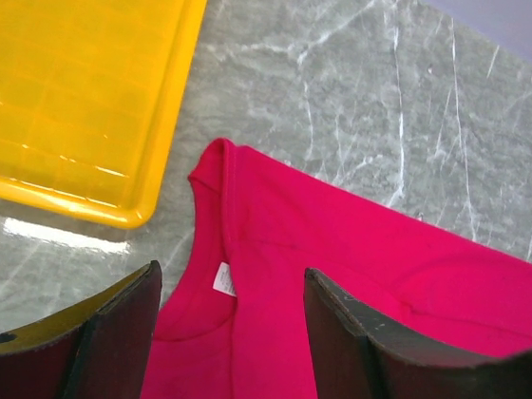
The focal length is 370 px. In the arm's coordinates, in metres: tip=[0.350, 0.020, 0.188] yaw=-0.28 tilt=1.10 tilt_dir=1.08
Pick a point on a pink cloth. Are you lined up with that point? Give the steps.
Pink cloth: pixel (230, 387)
Spot straight below the gripper: (159, 285)
Offset right in the image ≈ 0.063 m
Offset up in the image ≈ -0.085 m
Image right, in the arm's axes = (cos(yaw), sin(yaw)) = (cos(-0.28), sin(-0.28)) = (0.961, -0.276)
Image up, in the arm's axes = (-sin(yaw), cos(yaw)) = (0.276, 0.961)
Move = offset right × image right + offset up × image up = 0.063 × (0.961, -0.276) + (-0.085) × (0.276, 0.961) = (0.037, -0.099) m
Goal = tip + move = (0.350, 0.020) + (0.037, -0.099) = (0.387, -0.079) m
Distance to move = √(0.037² + (-0.099)²) = 0.106 m
Lined up (within 0.02 m)? 0.106 ≥ 0.02, so no
